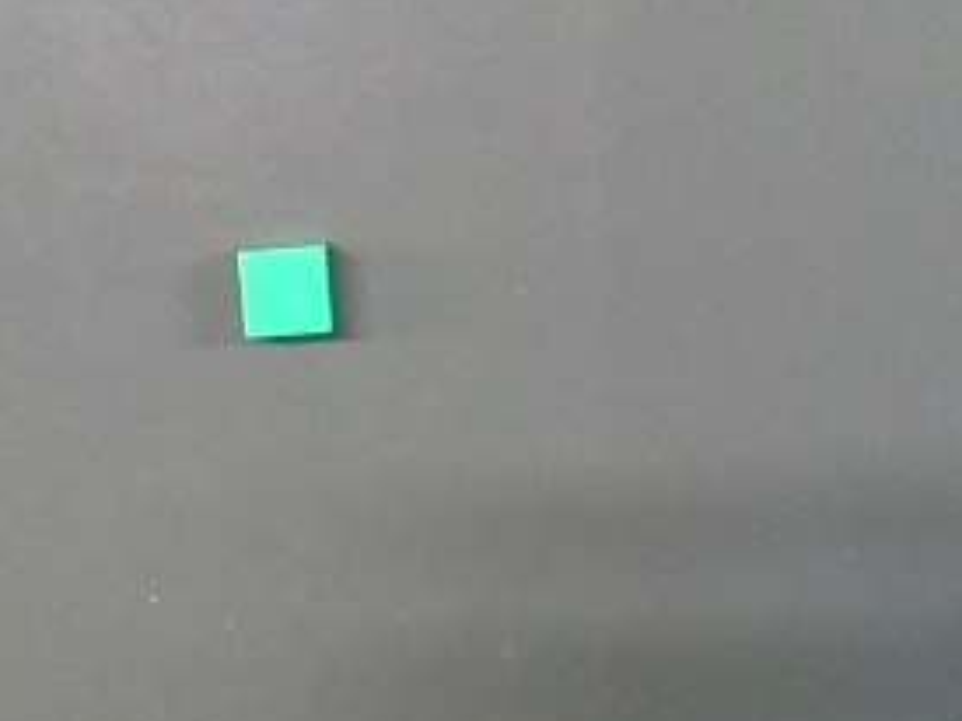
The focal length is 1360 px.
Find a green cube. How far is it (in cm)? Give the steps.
Pixel: (285, 299)
Opposite edges: (281, 245), (289, 336)
Size in pixels = √((289 − 281)² + (336 − 245)²) = 91 px
True size ≈ 3.8 cm
Distance from the camera = focal length × true size / size in pixels = 1360 × 3.8 / 91 = 56.8 cm
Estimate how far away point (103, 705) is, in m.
0.616
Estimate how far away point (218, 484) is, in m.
0.598
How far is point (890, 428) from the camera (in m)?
0.589
